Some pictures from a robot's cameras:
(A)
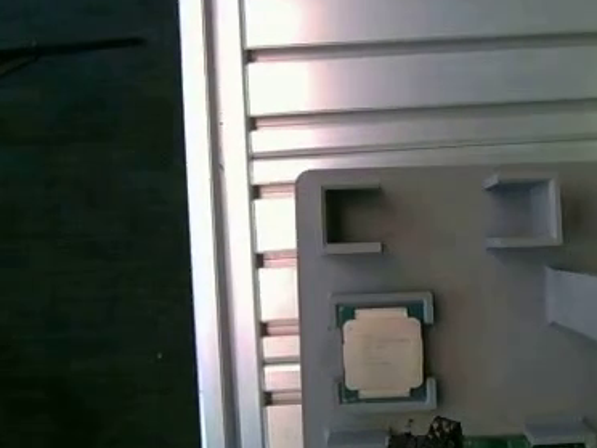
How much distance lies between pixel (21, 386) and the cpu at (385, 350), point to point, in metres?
1.11 m
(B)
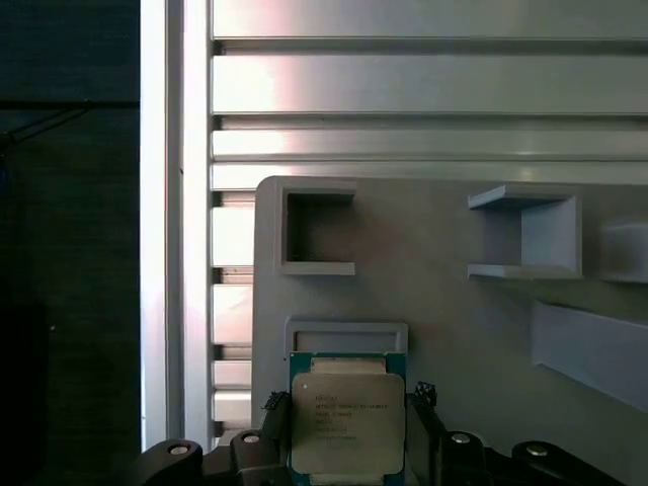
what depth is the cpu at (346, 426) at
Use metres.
0.15 m
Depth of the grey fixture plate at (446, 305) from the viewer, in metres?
0.20 m
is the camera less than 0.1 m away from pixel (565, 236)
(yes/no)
no
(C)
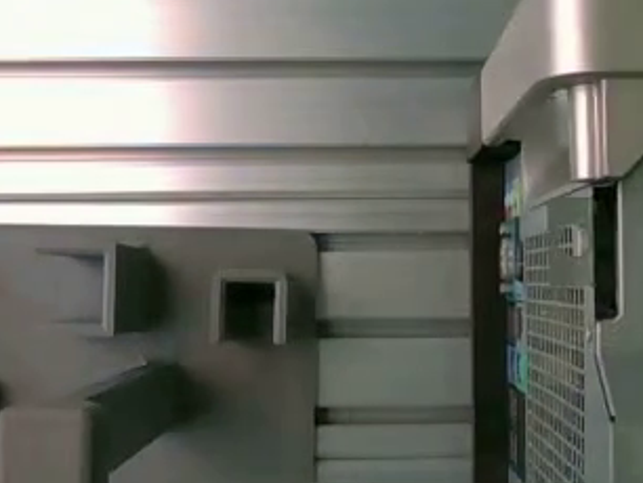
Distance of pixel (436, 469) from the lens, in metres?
0.37 m
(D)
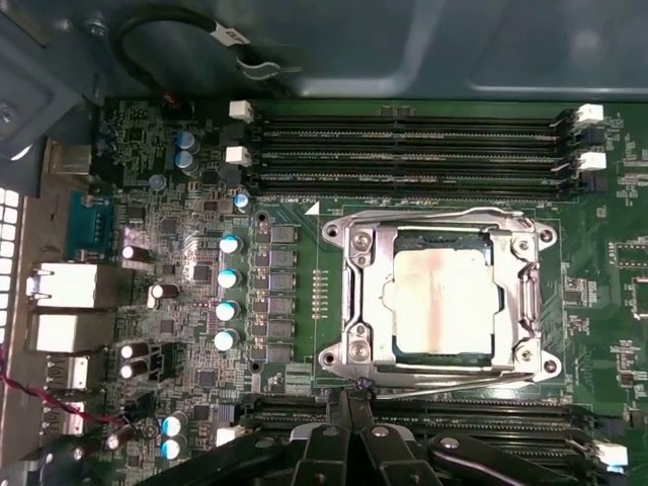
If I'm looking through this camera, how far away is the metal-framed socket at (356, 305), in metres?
0.17 m
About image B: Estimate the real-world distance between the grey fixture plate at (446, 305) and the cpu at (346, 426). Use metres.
0.08 m
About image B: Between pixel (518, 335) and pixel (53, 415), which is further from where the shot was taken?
pixel (53, 415)
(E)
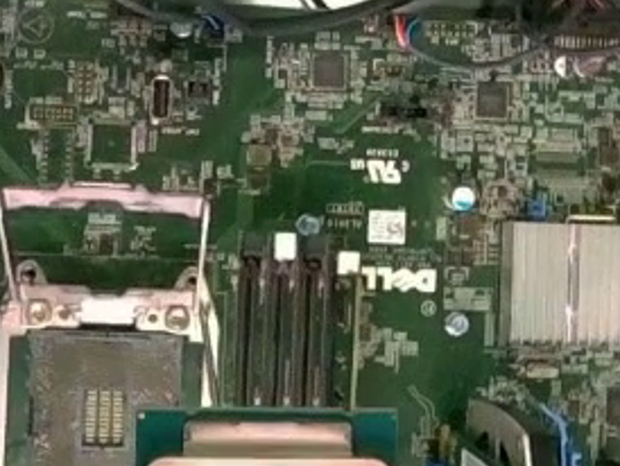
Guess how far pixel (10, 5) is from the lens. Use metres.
0.29 m
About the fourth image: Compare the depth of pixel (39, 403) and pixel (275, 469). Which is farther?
pixel (39, 403)
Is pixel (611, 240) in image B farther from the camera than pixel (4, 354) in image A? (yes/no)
no
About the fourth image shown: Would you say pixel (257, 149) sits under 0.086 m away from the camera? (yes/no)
no
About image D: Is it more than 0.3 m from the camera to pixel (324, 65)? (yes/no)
no
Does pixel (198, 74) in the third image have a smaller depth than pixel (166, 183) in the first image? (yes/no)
yes
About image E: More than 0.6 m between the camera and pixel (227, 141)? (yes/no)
no
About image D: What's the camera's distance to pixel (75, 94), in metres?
0.14 m
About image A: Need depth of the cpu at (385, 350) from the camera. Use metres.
0.35 m
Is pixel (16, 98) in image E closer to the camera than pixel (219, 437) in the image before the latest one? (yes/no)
no
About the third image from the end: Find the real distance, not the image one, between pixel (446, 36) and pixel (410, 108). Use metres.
0.04 m
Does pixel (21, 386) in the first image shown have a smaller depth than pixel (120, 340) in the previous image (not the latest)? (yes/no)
no
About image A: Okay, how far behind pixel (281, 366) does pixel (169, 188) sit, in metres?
0.87 m
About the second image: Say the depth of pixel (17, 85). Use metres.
1.06 m
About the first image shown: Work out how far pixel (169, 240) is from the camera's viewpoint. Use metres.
1.25 m
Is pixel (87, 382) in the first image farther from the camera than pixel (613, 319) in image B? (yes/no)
yes
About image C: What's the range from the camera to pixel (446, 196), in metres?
0.38 m
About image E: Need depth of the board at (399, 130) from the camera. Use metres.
0.32 m
